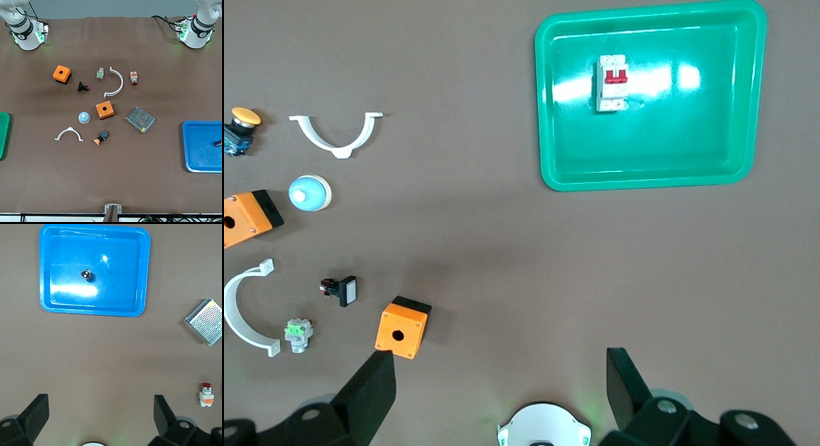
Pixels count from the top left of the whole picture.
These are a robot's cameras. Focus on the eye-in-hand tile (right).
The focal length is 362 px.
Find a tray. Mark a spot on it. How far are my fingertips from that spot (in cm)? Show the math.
Where the fingertips would meet: pixel (500, 354), depth ≈ 16.4 cm
Tray: pixel (559, 112), depth ≈ 58.3 cm
Ahead = object depth − fingertip depth = 58.3 − 16.4 = 41.9 cm
Right of the fingertips ≈ 6.8 cm
Down from the fingertips ≈ -24.2 cm
Straight-line distance = √(ahead² + right² + down²) = √(41.9² + 6.8² + (-24.2)²) = 48.9 cm
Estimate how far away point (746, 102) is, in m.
0.55
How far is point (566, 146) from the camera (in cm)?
59.6
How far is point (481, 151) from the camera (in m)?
0.61
